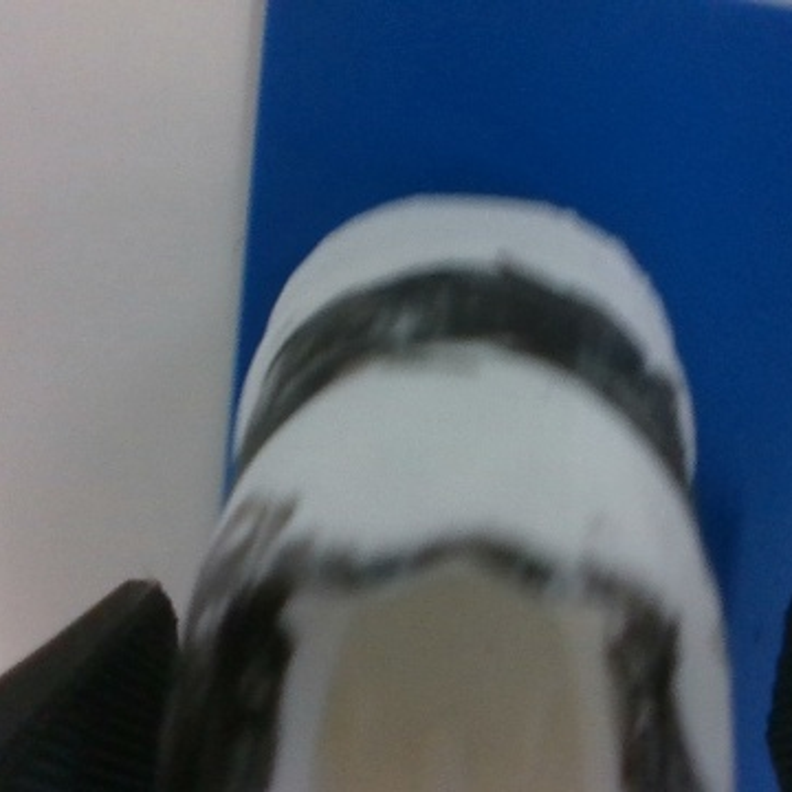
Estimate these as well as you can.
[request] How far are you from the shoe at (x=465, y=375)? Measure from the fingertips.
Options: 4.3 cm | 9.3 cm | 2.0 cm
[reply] 4.3 cm
